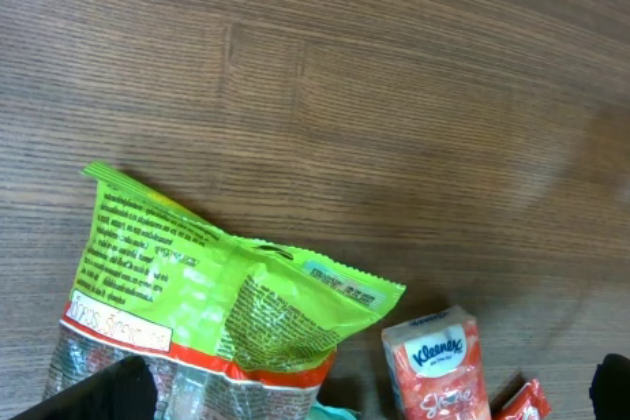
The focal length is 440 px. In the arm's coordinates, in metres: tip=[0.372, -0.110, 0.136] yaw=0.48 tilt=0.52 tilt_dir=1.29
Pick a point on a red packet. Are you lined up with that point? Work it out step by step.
Red packet: at (431, 344)
Going straight down, the gripper lands at: (283, 277)
Gap right in the picture ≈ 0.082 m
Gap up in the picture ≈ -0.045 m
Picture right, in the arm's axes = (cos(yaw), sin(yaw)) = (cos(0.48), sin(0.48)) = (0.887, 0.462)
Picture up, in the arm's axes = (-sin(yaw), cos(yaw)) = (-0.462, 0.887)
Move = gap right · picture right + gap up · picture up = 0.082 · (0.887, 0.462) + (-0.045) · (-0.462, 0.887) = (0.094, -0.002) m
Target = tip + move = (0.372, -0.110) + (0.094, -0.002) = (0.466, -0.112) m
Length of the move = √(0.094² + (-0.002)²) = 0.094 m
Lined up (within 0.02 m)? 0.094 ≥ 0.02, so no
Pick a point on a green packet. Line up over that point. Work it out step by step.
Green packet: at (236, 308)
Going straight down, the gripper lands at: (283, 277)
Gap right in the picture ≈ -0.021 m
Gap up in the picture ≈ -0.012 m
Picture right, in the arm's axes = (cos(yaw), sin(yaw)) = (cos(0.48), sin(0.48)) = (0.887, 0.462)
Picture up, in the arm's axes = (-sin(yaw), cos(yaw)) = (-0.462, 0.887)
Move = gap right · picture right + gap up · picture up = -0.021 · (0.887, 0.462) + (-0.012) · (-0.462, 0.887) = (-0.013, -0.020) m
Target = tip + move = (0.372, -0.110) + (-0.013, -0.020) = (0.359, -0.130) m
Length of the move = √((-0.013)² + (-0.020)²) = 0.024 m
Lined up before the move (within 0.02 m)? 0.024 ≥ 0.02, so no
